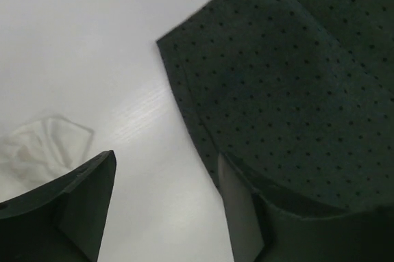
lateral move to align with the white skirt at (x=21, y=157): 0.183 m left
the white skirt at (x=21, y=157) approach depth from the fingertips: 0.092 m
